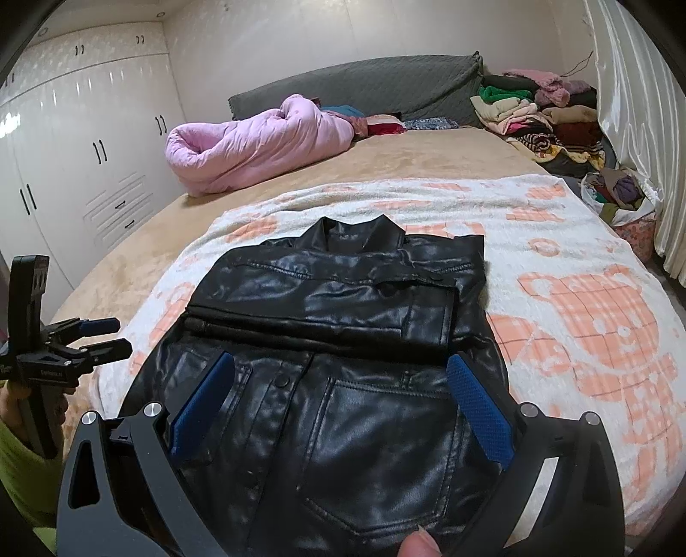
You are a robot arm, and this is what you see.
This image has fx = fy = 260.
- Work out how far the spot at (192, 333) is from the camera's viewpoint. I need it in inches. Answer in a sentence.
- The camera is separated from the spot at (192, 333) by 13.9 inches.
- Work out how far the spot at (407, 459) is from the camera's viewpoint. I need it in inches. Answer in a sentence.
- The camera is separated from the spot at (407, 459) by 7.0 inches.
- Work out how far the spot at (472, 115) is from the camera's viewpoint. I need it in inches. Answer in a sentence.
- The camera is separated from the spot at (472, 115) by 59.4 inches.
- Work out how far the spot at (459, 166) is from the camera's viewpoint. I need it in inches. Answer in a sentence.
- The camera is separated from the spot at (459, 166) by 30.5 inches.
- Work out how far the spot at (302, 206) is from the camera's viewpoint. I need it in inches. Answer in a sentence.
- The camera is separated from the spot at (302, 206) by 25.4 inches.
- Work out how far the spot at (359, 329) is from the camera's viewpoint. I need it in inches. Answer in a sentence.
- The camera is separated from the spot at (359, 329) by 10.6 inches.
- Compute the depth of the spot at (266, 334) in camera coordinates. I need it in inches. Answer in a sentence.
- Relative to the camera, the spot at (266, 334) sits at a depth of 12.2 inches.
